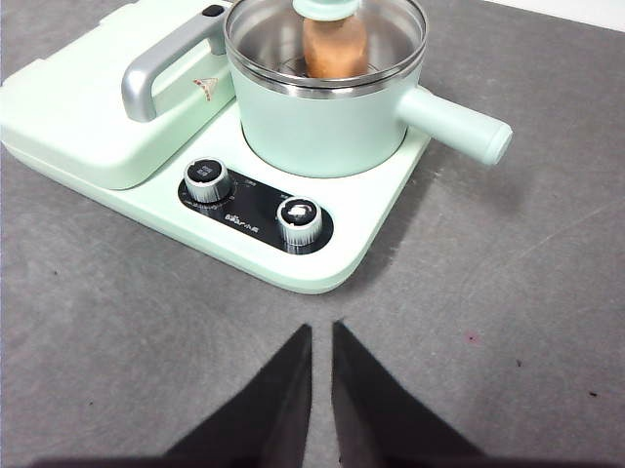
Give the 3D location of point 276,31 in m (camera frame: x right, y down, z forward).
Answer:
(-0.037, -0.171, 0.375)

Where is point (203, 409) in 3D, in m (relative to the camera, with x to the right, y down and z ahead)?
(-0.082, 0.125, 0.310)

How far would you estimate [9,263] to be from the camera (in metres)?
0.382

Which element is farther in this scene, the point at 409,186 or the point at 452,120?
the point at 409,186

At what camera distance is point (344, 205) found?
13.79 inches

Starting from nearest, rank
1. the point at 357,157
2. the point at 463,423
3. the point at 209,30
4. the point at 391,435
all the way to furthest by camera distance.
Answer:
the point at 391,435
the point at 463,423
the point at 357,157
the point at 209,30

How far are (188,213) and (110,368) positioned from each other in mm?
128

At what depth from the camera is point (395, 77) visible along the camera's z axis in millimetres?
312

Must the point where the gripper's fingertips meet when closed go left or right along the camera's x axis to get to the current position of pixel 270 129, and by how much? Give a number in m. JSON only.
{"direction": "left", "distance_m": 0.040}

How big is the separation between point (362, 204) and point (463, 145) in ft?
0.284

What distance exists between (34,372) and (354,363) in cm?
32.5

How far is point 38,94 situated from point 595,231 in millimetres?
506

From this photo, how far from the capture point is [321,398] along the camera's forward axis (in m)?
0.315

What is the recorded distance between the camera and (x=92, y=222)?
408 millimetres

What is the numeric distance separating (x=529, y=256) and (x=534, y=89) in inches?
9.83

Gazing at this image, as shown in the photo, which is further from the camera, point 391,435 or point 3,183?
point 3,183

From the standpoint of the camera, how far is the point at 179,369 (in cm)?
32.7

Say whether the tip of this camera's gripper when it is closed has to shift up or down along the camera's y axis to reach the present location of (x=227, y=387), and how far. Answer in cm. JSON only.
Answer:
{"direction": "down", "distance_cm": 8.3}

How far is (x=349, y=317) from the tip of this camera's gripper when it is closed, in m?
0.233

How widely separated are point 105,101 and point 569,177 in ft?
1.437

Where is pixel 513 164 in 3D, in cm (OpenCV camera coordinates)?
(19.7, -7.0, 45.3)

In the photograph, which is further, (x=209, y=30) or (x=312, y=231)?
(x=209, y=30)

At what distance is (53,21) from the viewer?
618 mm

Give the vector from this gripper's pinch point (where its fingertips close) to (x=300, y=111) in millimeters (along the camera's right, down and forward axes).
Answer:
(-15, -116, 190)

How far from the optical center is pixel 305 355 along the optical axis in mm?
101

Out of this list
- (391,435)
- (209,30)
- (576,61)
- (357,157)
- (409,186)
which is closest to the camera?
(391,435)

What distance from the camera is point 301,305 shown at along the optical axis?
1.174ft
